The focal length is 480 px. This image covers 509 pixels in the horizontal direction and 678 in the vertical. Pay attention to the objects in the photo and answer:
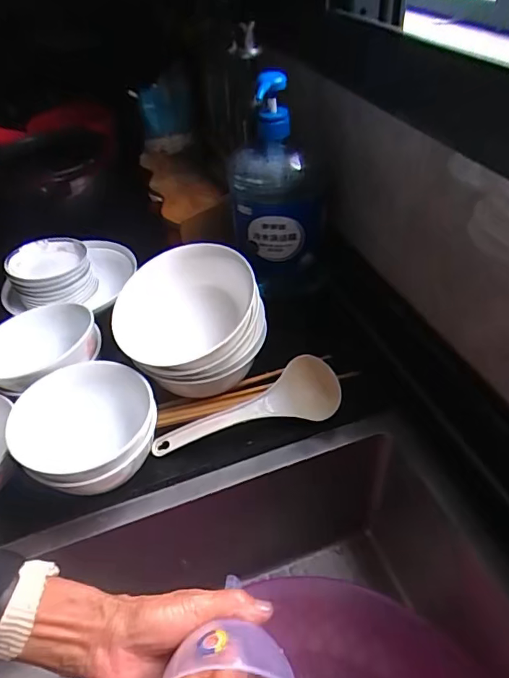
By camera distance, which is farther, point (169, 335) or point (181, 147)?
point (181, 147)

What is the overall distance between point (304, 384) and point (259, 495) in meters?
0.210

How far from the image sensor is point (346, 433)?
1.666 ft

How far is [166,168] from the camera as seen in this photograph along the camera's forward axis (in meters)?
0.833

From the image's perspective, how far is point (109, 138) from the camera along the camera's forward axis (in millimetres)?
939

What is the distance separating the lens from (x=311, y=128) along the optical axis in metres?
0.591

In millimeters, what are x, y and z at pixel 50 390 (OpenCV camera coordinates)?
(-201, 51, 473)

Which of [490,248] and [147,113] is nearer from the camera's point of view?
[490,248]

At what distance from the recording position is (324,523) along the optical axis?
64.0cm

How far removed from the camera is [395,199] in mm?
542

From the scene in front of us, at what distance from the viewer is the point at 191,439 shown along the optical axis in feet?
1.606

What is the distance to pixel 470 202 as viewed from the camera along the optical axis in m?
0.549

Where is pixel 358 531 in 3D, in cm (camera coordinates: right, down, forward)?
(13.6, 25.3, 62.9)

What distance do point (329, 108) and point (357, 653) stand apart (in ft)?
2.000

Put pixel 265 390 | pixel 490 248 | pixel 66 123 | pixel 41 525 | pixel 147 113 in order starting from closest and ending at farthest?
1. pixel 41 525
2. pixel 265 390
3. pixel 490 248
4. pixel 147 113
5. pixel 66 123

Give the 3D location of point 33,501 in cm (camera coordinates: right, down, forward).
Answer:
(-20.8, 15.3, 45.1)

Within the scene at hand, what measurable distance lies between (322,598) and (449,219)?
1.445 feet

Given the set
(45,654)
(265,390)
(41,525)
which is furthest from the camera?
(265,390)

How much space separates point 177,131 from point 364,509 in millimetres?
668

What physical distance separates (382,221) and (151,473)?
385 mm

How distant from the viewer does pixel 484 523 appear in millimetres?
471

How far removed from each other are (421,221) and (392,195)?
0.182 ft

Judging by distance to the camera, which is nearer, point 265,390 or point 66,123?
point 265,390
